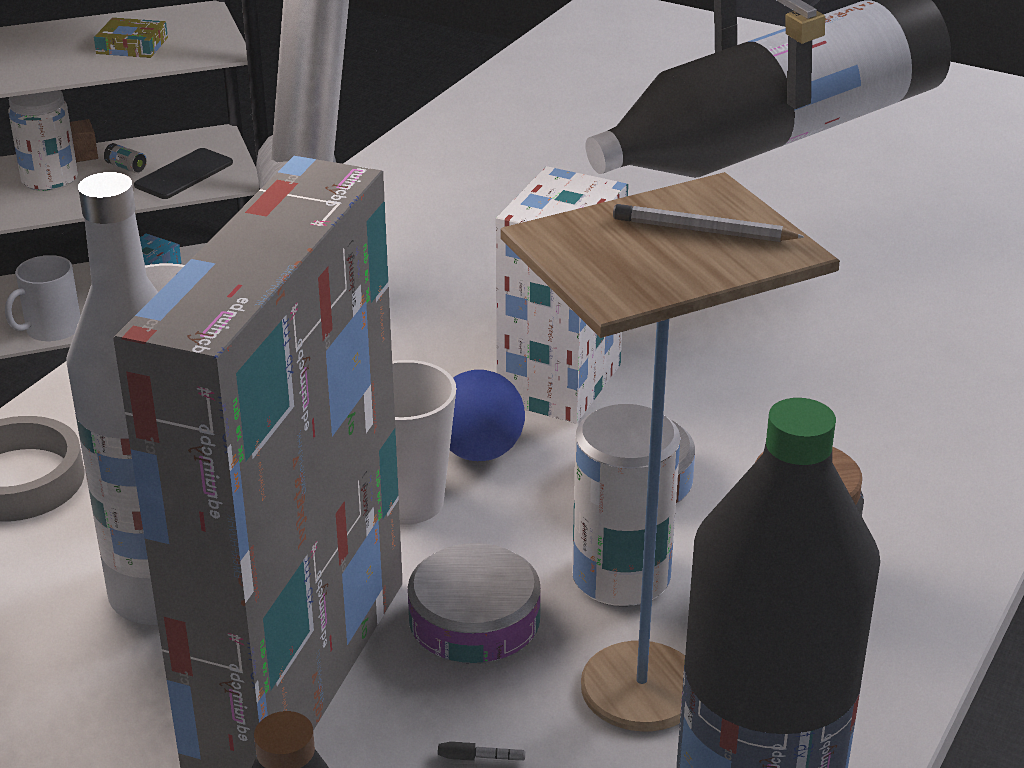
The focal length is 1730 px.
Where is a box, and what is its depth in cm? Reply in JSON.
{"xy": [268, 456], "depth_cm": 89.9}
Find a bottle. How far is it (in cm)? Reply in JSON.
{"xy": [751, 91], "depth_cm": 133.4}
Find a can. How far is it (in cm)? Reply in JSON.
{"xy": [474, 603], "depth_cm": 108.4}
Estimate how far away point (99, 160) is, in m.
2.739
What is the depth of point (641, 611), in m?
1.032
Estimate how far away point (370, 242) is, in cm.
97.9
